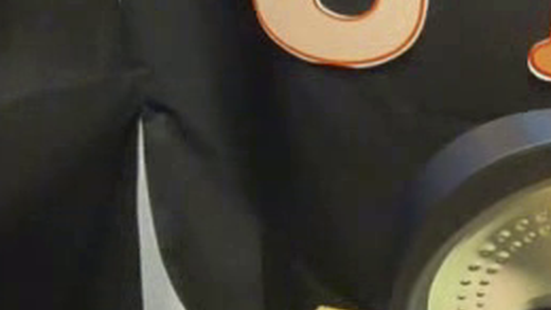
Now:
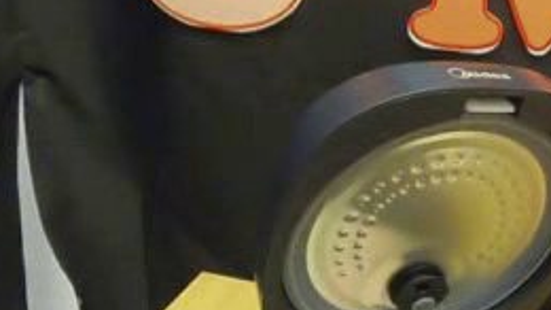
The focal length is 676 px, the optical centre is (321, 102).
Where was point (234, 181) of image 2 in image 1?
[355, 215]
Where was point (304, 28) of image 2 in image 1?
[423, 63]
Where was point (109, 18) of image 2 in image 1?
[227, 54]
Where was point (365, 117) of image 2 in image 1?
[492, 169]
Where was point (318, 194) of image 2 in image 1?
[443, 242]
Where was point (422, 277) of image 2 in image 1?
out of view
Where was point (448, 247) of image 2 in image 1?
out of view
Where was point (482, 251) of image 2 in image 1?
out of view
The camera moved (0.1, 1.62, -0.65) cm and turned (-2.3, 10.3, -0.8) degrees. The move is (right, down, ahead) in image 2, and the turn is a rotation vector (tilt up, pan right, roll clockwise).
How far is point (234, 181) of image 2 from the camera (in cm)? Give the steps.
Match in image 1: (355, 215)
Lens distortion: too large to triangulate
Estimated depth ≈ 97.2 cm
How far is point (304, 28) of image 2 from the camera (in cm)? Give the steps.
Match in image 1: (423, 63)
Lens distortion: too large to triangulate
Estimated depth ≈ 88.6 cm
